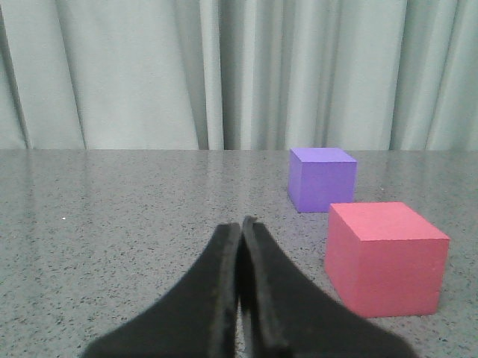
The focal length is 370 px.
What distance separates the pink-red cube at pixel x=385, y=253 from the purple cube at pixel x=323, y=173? 16.8 centimeters
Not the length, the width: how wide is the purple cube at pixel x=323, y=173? 7.6 centimeters
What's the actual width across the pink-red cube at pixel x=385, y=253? 8.6 centimeters
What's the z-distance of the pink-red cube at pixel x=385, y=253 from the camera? 23.6 centimeters
